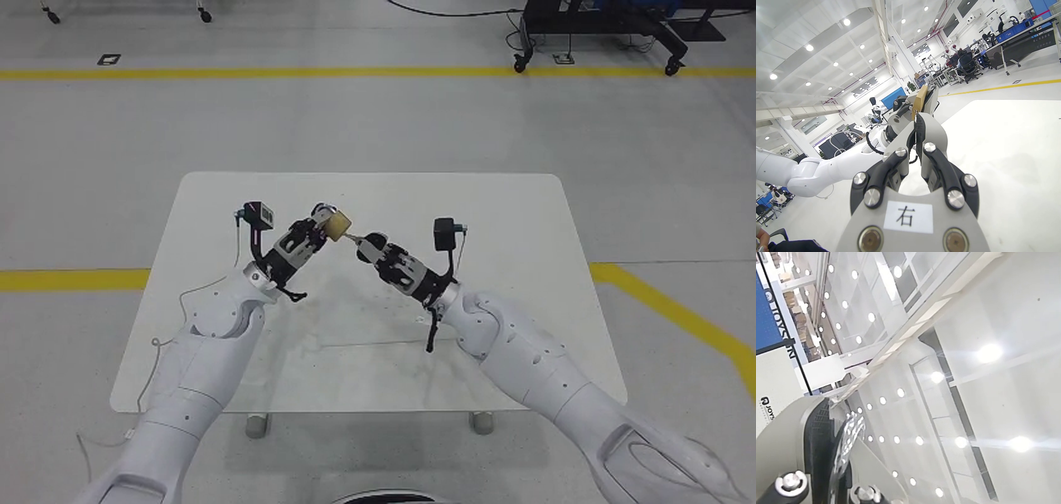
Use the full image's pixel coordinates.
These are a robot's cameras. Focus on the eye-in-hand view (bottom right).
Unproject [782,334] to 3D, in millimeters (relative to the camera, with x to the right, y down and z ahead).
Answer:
(-1351, -505, 2921)

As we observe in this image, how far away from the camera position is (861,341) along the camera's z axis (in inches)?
284.45

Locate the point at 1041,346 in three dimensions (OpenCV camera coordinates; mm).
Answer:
(1747, -400, 4375)

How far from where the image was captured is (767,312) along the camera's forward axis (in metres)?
2.86

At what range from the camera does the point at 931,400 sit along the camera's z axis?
6.16 meters

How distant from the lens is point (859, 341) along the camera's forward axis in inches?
288.03

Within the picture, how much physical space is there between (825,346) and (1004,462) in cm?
491.2

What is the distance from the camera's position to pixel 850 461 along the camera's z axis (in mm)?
108

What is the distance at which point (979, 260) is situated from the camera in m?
4.47

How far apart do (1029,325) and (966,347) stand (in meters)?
1.04

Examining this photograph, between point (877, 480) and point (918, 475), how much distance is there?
7232 mm

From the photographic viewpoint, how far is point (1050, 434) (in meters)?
4.45

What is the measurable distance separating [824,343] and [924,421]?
3.24m

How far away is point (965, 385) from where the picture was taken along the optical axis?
5382 mm

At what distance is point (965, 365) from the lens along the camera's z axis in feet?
17.40

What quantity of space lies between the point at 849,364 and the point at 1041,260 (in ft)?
13.60

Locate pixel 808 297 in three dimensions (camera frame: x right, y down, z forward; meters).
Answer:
(-2.541, -2.117, 7.185)
